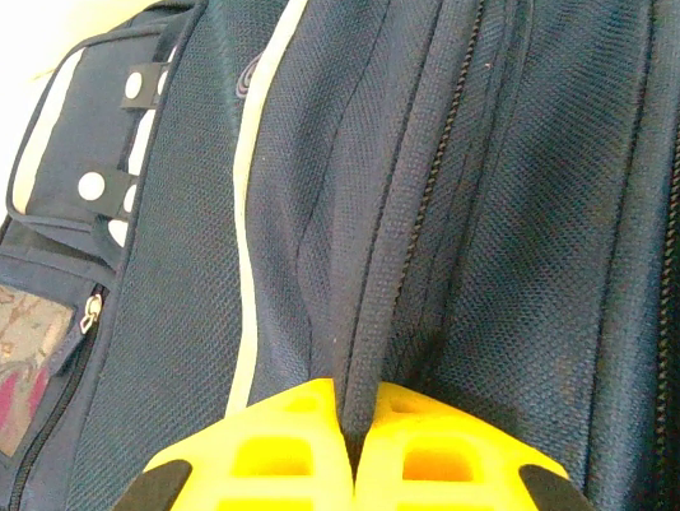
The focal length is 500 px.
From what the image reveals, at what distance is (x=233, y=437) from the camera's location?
7.1cm

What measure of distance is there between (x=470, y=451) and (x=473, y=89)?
0.054 m

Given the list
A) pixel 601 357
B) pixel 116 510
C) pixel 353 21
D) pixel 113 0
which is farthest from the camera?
pixel 113 0

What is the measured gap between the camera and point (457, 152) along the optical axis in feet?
0.254

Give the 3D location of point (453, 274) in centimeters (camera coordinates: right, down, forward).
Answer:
(2.0, 0.3, 8.8)

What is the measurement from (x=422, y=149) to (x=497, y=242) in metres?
0.026

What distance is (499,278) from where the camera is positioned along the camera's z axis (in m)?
0.088

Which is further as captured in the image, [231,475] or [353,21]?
[353,21]

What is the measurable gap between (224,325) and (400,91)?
0.264ft

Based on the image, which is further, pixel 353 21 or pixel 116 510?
pixel 353 21

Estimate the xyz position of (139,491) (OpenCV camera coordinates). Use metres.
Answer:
(-0.023, 0.028, 0.058)

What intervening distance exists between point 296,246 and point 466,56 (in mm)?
52

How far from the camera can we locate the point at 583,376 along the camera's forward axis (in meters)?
0.076

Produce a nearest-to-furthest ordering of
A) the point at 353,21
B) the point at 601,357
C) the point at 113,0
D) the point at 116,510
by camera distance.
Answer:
1. the point at 116,510
2. the point at 601,357
3. the point at 353,21
4. the point at 113,0

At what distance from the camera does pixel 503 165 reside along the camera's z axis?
0.091m

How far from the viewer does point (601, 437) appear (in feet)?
0.240

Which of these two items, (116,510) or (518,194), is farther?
(518,194)

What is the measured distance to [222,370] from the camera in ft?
0.423

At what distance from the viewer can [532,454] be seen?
2.58 inches

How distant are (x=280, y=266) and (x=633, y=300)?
6.9 cm

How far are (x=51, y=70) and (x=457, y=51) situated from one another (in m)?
0.449

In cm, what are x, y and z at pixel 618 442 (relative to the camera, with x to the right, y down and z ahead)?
(4.1, 2.8, 7.3)

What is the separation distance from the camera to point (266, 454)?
2.84 inches
